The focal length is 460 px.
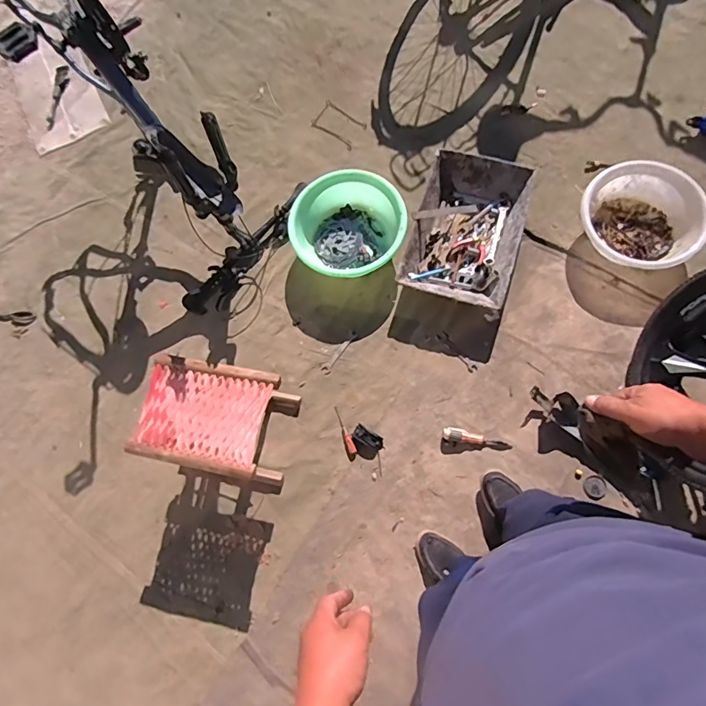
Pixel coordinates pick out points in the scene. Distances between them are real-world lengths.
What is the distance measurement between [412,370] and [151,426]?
715mm

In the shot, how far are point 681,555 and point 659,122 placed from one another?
168.2cm

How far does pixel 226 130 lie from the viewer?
160.8 centimetres

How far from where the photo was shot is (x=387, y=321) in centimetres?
141.9

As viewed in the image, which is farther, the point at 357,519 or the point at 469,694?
the point at 357,519

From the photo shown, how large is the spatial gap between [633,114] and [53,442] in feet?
6.855

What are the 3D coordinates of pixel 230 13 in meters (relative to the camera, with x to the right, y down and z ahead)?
(-0.460, -1.276, 1.737)

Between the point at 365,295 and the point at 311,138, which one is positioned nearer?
the point at 365,295

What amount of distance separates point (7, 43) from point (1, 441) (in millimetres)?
1069

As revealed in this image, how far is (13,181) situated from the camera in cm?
160.2

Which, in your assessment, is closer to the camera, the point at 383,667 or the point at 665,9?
the point at 383,667

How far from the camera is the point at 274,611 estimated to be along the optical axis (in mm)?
1240

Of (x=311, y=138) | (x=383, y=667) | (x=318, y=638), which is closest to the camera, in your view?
(x=318, y=638)

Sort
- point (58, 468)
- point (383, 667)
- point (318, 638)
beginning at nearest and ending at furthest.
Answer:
point (318, 638) < point (383, 667) < point (58, 468)

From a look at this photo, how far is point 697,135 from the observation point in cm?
144.5

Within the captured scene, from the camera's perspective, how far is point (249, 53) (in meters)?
1.703

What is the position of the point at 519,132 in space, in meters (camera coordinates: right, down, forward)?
(0.550, -0.728, 1.524)

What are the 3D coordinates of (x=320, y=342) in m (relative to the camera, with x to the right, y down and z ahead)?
(-0.100, -0.033, 1.423)

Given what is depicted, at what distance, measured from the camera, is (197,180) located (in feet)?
3.846

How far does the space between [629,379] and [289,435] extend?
956 millimetres

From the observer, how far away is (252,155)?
158.8 centimetres

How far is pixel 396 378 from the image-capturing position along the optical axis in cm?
136.4

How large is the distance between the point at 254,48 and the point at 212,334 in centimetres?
109.5
